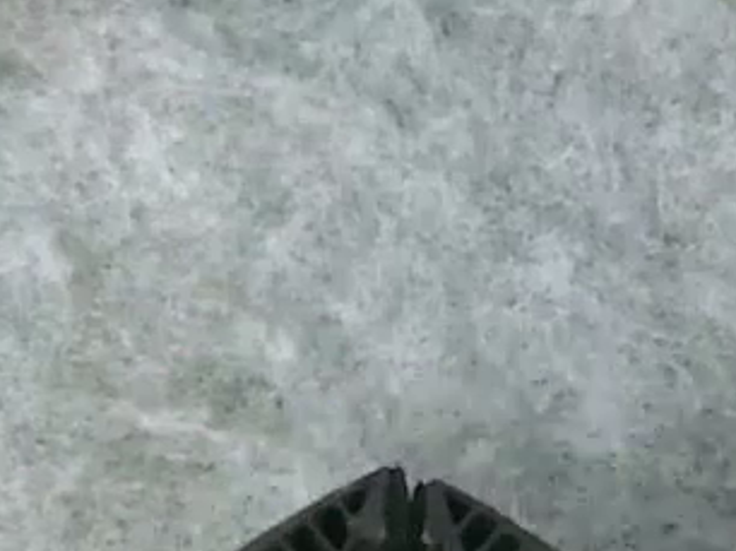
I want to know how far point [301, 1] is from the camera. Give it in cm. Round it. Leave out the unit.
14
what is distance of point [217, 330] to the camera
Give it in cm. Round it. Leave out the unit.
14
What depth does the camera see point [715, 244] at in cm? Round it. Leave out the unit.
14
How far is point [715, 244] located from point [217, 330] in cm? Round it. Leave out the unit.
6
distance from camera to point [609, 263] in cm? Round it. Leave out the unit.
14
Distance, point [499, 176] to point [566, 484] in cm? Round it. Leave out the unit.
4
